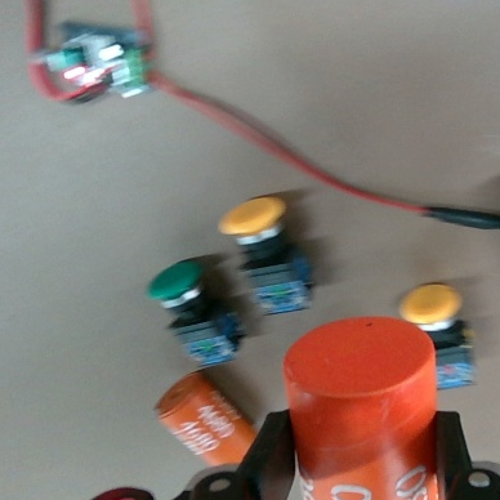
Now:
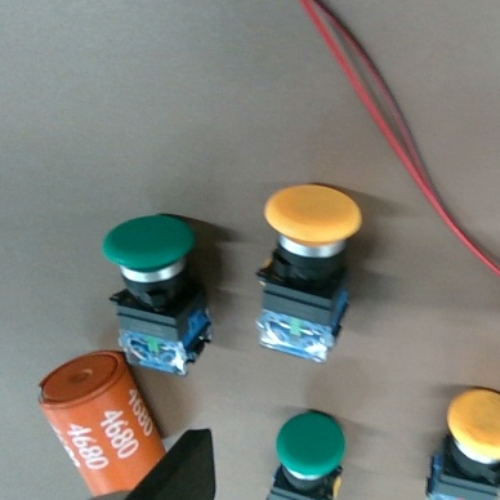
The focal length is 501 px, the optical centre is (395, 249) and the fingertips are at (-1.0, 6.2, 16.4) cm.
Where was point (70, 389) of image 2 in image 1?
[172, 402]
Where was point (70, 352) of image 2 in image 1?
[166, 384]
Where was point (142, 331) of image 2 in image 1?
[195, 339]
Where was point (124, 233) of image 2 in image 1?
[157, 281]
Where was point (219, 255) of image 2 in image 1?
[221, 273]
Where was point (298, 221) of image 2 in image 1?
[240, 222]
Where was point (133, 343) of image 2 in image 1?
[196, 351]
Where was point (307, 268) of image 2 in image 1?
[262, 249]
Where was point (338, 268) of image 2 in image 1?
[285, 243]
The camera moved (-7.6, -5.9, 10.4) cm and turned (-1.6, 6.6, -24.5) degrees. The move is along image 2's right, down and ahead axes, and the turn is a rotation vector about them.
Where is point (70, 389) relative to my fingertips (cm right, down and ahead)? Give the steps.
In image 1: (172, 402)
Lens distortion: small
Without the rotation = (172, 402) rotated by (1.6, -6.6, 24.5) degrees = (57, 272)
Disparity in y = 272 − 389 = -117 px
Pixels from centre = 272 − 249 = 23 px
Depth = (focal length × move down − pixels from centre × move ahead) ÷ disparity = (501 × (-5.9) − 23 × 10.4) ÷ (-117) = (-2955.9 − 239.2) ÷ (-117) = -3195.1 ÷ (-117) = 27.3 cm
Right of the camera ≈ -17.9 cm
Down from the camera ≈ 7.8 cm
Offset = (right, down, depth) − fingertips = (-17.9, 7.8, 27.3) − (-1.0, 6.2, 16.4) = (-16.9, 1.6, 10.9) cm
If I closed now, would that point be between the fingertips? no
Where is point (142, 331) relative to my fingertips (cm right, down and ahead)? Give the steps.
In image 1: (195, 339)
Lens distortion: small
Without the rotation = (195, 339) rotated by (1.6, -6.6, 24.5) degrees = (109, 221)
Disparity in y = 221 − 331 = -110 px
Pixels from centre = 221 − 249 = -28 px
Depth = (focal length × move down − pixels from centre × move ahead) ÷ disparity = (501 × (-5.9) − (-28) × 10.4) ÷ (-110) = (-2955.9 − (-291.2)) ÷ (-110) = -2664.7 ÷ (-110) = 24.2 cm
Right of the camera = (x − centre x) × depth ÷ focal length = (142 − 395) × 24.2 ÷ 501 = -12.2 cm
Down from the camera = (y − centre y) × depth ÷ focal length = (331 − 249) × 24.2 ÷ 501 = 4.0 cm
Offset = (right, down, depth) − fingertips = (-12.2, 4.0, 24.2) − (-1.0, 6.2, 16.4) = (-11.2, -2.2, 7.8) cm
If I closed now, would that point be between the fingertips? no
